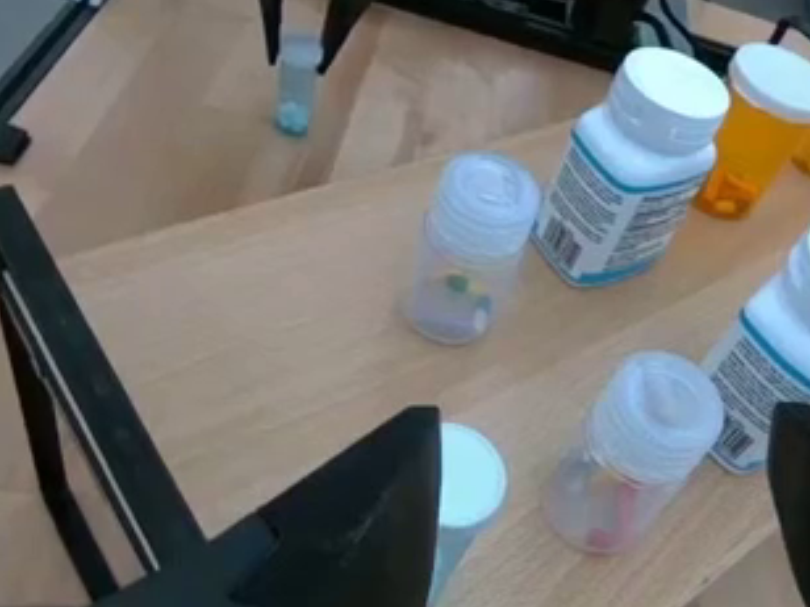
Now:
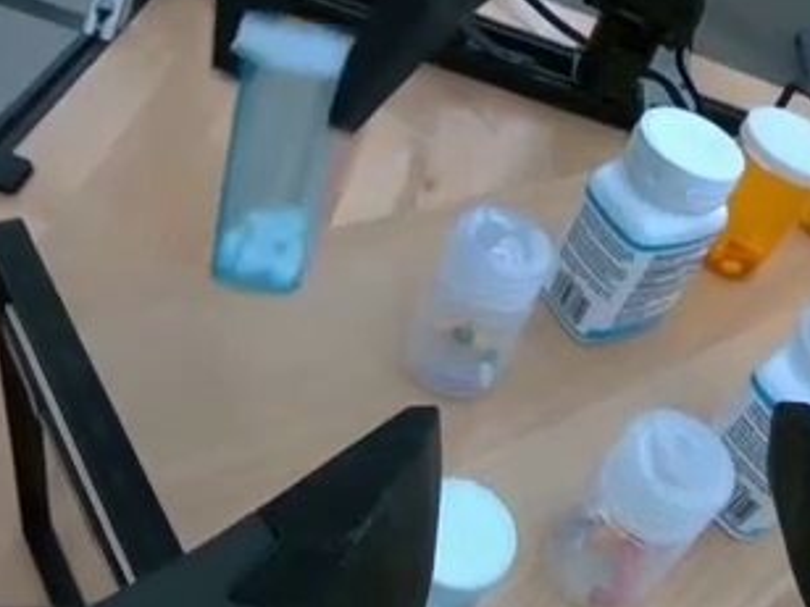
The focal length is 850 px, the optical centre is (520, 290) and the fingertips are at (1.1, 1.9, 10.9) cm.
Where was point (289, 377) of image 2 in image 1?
[287, 332]
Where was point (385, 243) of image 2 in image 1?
[379, 196]
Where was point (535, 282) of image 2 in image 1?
[524, 228]
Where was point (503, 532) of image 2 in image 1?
[493, 472]
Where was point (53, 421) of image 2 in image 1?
[58, 385]
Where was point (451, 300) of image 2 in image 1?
[443, 249]
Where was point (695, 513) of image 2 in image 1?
[689, 450]
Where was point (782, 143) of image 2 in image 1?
[768, 78]
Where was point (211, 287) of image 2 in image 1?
[207, 247]
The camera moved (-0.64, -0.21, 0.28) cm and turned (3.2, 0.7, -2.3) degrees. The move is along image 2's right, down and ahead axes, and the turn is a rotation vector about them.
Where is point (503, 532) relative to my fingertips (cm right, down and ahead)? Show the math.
Match in image 1: (493, 472)
Lens distortion: small
With the camera's turn undone = (493, 472) rotated by (-3.2, -0.7, 2.3) degrees = (474, 521)
Shift in x = 474 - 503 = -29 px
Pixels from centre = 474 - 520 = -46 px
Depth = (focal length * move right - pixels from centre * move ahead) / shift = (850 * (-0.64) - (-46) * 0.28) / (-29) = (-544 - (-12.88)) / (-29) = -531.12 / (-29) = 18.3 cm
Right of the camera = (x - centre x) * depth / focal length = (503 - 520) * 18.3 / 850 = -0.4 cm
Down from the camera = (y - centre y) * depth / focal length = (532 - 290) * 18.3 / 850 = 5.2 cm
From the fingertips = (right, down, depth) - fingertips = (-0.4, 5.2, 18.3) - (1.1, 1.9, 10.9) = (-1.5, 3.3, 7.4) cm
Is that point where the fingertips would close? no
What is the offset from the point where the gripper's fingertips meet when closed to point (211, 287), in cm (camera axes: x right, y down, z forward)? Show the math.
Match in image 1: (207, 247)
Lens distortion: small, but the shift is too small to rely on once the turn is undone
Depth ≈ 27.9 cm
Right of the camera = (x - centre x) * depth / focal length = (211 - 520) * 27.9 / 850 = -10.1 cm
Down from the camera = (y - centre y) * depth / focal length = (287 - 290) * 27.9 / 850 = -0.1 cm
From the fingertips = (right, down, depth) - fingertips = (-10.1, -0.1, 27.9) - (1.1, 1.9, 10.9) = (-11.2, -2.0, 17.0) cm
Is that point where the fingertips would close? no
